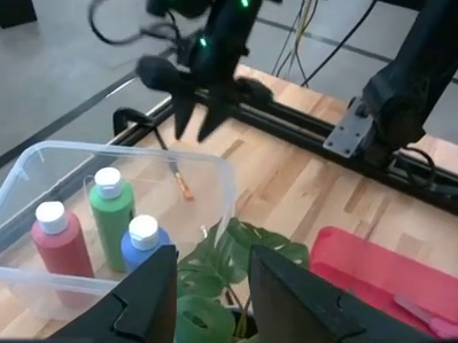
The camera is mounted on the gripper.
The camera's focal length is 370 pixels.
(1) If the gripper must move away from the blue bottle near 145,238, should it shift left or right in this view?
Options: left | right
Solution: right
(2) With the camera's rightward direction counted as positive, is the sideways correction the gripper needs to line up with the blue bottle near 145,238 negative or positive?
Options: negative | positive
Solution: negative
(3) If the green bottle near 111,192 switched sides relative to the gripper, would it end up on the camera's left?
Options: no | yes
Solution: no
